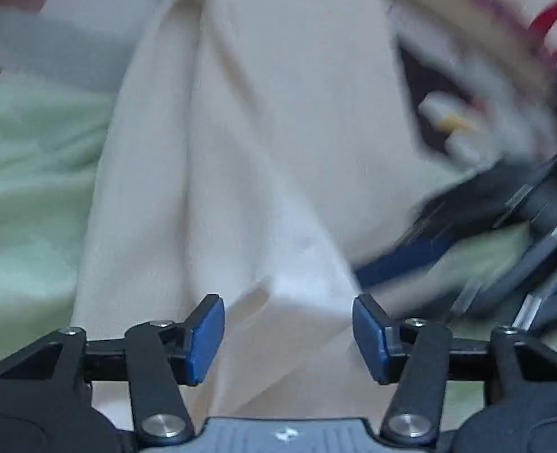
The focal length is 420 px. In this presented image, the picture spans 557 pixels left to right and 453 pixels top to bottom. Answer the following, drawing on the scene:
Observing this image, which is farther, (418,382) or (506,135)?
(506,135)

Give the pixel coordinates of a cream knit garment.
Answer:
[268, 141]

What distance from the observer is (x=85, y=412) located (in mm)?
62

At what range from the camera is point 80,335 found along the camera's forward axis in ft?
0.307

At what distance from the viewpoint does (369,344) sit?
0.380 ft

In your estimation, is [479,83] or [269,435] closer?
[269,435]

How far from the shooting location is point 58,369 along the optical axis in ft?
0.252

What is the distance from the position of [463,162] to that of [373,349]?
38.9cm

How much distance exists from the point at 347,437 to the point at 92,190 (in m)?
0.197

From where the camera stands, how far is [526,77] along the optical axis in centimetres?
73.1

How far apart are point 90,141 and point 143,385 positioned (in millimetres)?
193

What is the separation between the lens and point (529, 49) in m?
0.667

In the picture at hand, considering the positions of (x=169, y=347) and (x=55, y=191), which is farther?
(x=55, y=191)

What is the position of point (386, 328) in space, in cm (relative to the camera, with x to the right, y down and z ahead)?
(3.0, 2.8, 11.0)

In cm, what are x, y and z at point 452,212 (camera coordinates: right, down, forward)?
(8.5, -0.7, 19.1)

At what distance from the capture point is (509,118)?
587 mm

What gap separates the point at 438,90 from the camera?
488 mm

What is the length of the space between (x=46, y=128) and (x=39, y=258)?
84 millimetres
